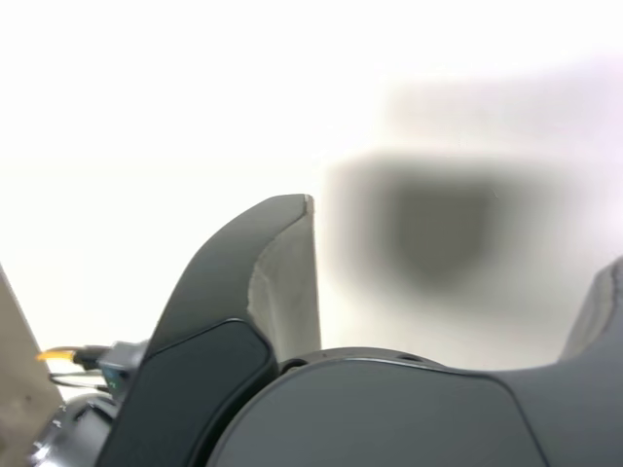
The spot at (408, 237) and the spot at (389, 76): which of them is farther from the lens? spot at (408, 237)
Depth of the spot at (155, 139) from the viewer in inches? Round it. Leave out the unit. 11
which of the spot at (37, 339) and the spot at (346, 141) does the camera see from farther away spot at (37, 339)
